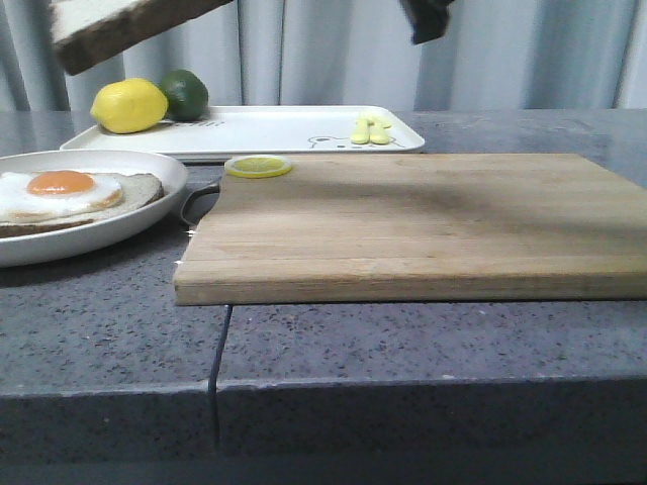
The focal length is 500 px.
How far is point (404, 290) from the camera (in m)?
0.256
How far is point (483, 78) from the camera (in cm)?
83.3
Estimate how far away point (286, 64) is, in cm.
77.0
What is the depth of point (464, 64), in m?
0.847
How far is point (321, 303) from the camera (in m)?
0.258
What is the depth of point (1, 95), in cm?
76.4
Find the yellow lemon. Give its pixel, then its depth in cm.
(127, 106), 58.6 cm
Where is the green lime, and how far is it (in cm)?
(187, 93), 65.0 cm
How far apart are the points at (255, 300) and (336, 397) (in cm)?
7.1
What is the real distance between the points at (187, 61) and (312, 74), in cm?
19.8
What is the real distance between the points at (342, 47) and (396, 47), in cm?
9.7
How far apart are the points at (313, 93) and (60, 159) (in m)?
0.475
